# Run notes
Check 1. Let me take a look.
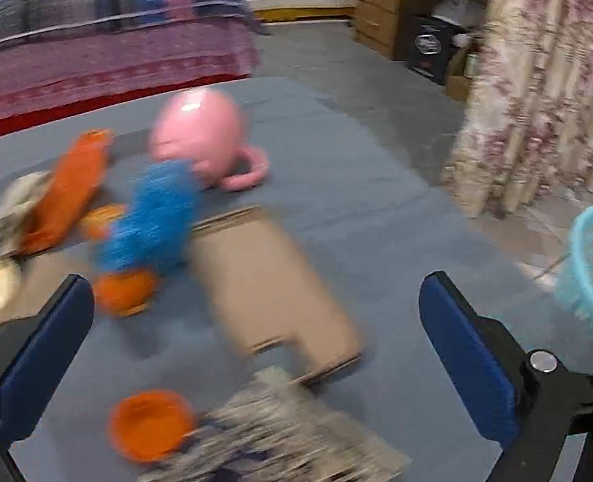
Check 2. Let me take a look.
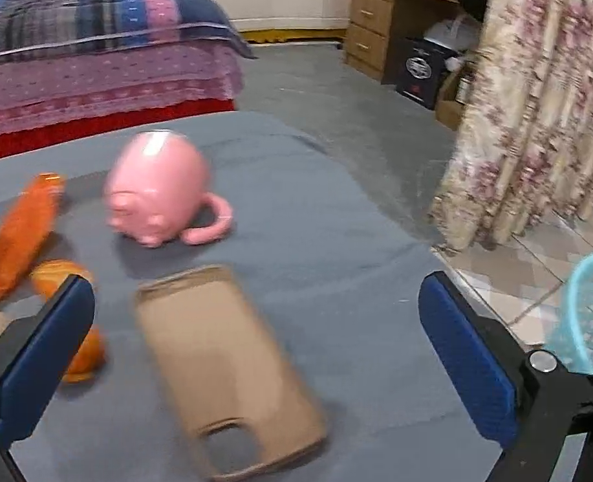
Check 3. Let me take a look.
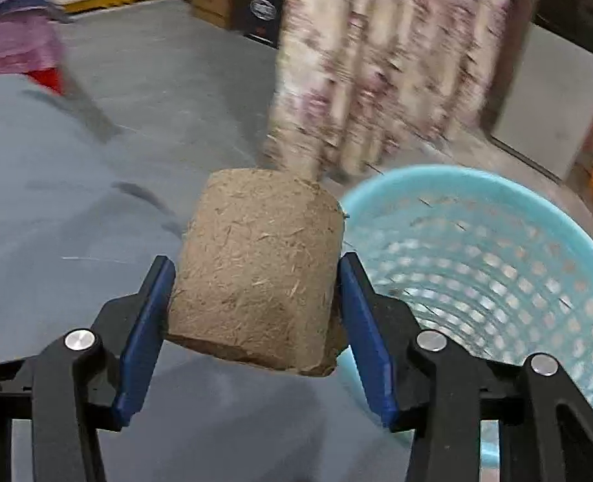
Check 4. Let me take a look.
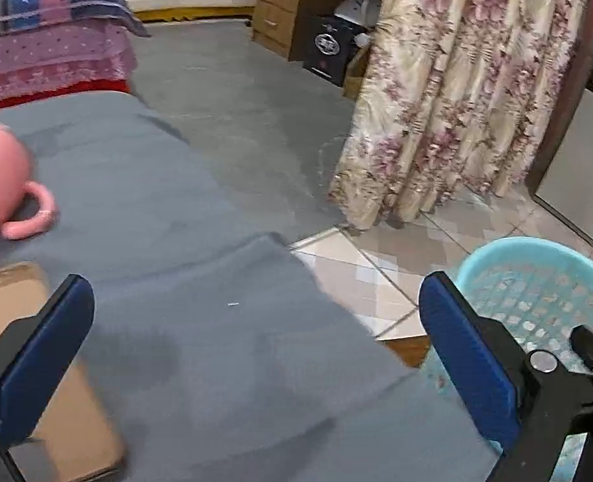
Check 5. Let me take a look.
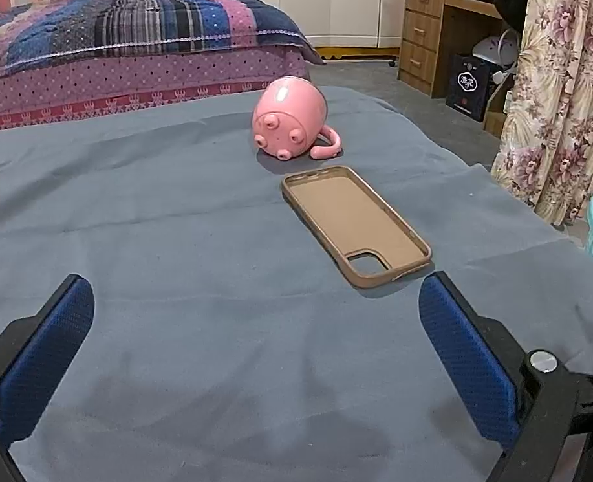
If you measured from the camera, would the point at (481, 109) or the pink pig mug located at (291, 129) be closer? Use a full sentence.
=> Out of the point at (481, 109) and the pink pig mug located at (291, 129), closest to the camera is the pink pig mug located at (291, 129).
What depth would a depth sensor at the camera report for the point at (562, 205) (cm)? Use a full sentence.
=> Relative to the camera, the point at (562, 205) sits at a depth of 104.6 centimetres.
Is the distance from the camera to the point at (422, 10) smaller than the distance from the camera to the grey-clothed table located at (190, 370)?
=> no
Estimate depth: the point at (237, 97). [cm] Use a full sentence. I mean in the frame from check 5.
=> The point at (237, 97) lies at roughly 53.9 centimetres from the camera.
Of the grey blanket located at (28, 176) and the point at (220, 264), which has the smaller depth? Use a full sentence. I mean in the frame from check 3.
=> Looking at the grey blanket located at (28, 176) and the point at (220, 264), the camera sits closer to the point at (220, 264).
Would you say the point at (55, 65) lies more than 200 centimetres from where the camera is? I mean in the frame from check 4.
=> no
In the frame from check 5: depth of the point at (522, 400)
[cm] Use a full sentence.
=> The distance from the camera to the point at (522, 400) is 6.5 centimetres.
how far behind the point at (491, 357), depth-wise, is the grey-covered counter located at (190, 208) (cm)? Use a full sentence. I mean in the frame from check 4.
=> Compared with the point at (491, 357), the grey-covered counter located at (190, 208) is farther from the lens by 22.7 centimetres.
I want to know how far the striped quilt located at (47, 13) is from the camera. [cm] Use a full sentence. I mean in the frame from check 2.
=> The depth of the striped quilt located at (47, 13) is 85.4 centimetres.
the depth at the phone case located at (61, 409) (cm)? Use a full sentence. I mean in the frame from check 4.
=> Measured from the camera, the phone case located at (61, 409) is 17.5 centimetres away.
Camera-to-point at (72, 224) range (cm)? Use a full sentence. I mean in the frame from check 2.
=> From the lens, the point at (72, 224) is about 31.1 centimetres away.
